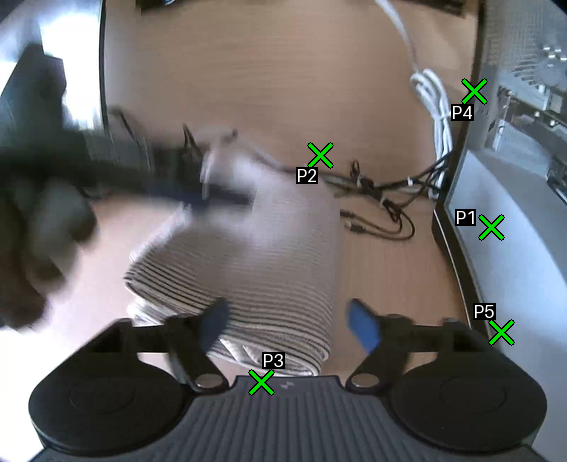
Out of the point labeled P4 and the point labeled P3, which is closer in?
The nearer one is the point labeled P3.
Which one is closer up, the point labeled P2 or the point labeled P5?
The nearer one is the point labeled P5.
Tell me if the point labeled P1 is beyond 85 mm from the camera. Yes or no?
Yes
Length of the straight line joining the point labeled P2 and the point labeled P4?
~237 mm
